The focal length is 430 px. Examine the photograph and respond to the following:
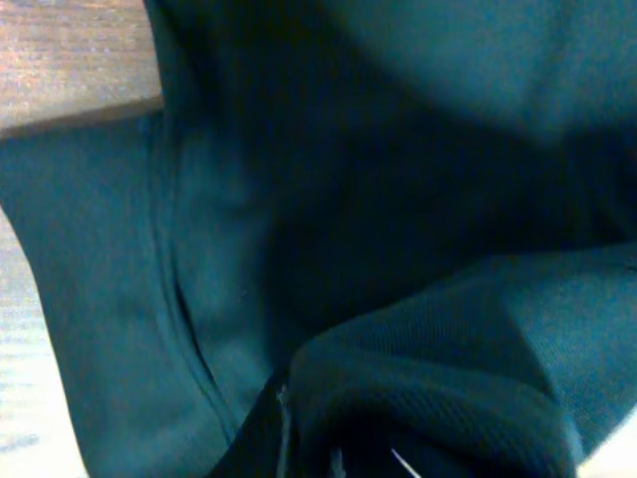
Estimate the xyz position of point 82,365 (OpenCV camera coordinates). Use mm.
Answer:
(-105, 56, 187)

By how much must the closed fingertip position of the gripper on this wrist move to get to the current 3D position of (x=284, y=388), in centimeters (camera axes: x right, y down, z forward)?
(-0.3, -0.5, -1.3)

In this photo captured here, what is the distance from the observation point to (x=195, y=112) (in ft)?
0.592

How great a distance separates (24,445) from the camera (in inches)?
7.50

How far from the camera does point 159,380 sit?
0.193 m

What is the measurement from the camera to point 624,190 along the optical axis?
0.707ft

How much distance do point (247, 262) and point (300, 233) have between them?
0.027 meters

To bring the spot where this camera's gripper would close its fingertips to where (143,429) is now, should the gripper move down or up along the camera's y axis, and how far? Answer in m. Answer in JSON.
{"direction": "down", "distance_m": 0.053}

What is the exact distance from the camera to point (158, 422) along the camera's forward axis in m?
0.194

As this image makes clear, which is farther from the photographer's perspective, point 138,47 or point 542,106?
point 542,106

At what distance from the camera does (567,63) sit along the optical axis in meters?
0.202

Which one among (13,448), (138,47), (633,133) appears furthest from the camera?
(633,133)

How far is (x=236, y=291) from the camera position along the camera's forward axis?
0.195 m

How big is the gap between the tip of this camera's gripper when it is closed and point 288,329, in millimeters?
101

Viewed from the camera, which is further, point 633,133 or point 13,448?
point 633,133

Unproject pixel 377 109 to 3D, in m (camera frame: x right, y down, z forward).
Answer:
(0.026, -0.058, 0.194)

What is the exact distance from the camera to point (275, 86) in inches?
7.25

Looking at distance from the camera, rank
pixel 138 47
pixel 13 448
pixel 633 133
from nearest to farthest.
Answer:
1. pixel 138 47
2. pixel 13 448
3. pixel 633 133

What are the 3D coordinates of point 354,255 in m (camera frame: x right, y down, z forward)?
(0.017, 0.008, 0.202)

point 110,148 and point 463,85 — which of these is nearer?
point 110,148

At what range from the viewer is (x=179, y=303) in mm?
190

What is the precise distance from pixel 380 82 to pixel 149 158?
0.346 feet

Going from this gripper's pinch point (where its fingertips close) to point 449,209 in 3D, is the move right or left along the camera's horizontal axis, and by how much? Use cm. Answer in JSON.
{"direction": "right", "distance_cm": 6.6}

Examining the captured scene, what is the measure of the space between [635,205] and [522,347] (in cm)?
10.5

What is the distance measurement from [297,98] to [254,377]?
0.410 ft

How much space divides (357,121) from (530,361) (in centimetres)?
12.4

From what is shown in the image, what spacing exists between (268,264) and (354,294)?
0.042m
